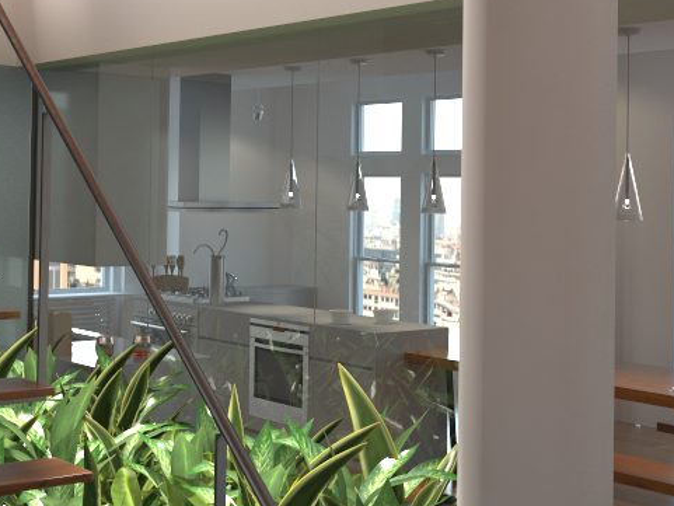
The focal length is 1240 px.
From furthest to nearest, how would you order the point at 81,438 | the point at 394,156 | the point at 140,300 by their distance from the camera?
the point at 140,300 → the point at 81,438 → the point at 394,156

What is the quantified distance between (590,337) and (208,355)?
9.29ft

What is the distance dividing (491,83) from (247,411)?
8.79ft

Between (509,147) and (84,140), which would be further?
(84,140)

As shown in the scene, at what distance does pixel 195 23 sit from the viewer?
4.93m

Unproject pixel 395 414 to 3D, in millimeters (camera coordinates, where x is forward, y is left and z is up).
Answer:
(4254, -199, -542)

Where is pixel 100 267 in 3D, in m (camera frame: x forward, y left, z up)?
(5.87, 1.11, -0.06)

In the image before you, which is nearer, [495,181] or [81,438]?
[495,181]

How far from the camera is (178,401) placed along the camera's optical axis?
5.34m

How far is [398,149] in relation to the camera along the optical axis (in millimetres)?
4214

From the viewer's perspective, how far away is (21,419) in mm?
4202

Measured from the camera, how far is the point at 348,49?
441 cm

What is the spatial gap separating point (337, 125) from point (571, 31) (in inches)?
80.5

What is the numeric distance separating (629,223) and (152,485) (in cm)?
565

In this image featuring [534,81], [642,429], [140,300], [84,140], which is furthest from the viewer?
[642,429]

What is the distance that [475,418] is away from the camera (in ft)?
8.51

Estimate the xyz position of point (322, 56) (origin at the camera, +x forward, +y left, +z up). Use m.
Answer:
(4.52, 0.05, 0.72)

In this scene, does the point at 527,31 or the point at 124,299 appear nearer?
the point at 527,31

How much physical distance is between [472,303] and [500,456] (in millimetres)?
313

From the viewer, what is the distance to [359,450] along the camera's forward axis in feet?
10.9

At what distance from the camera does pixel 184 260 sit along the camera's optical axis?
5292mm

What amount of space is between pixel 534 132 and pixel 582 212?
189mm

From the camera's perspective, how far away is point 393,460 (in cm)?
357
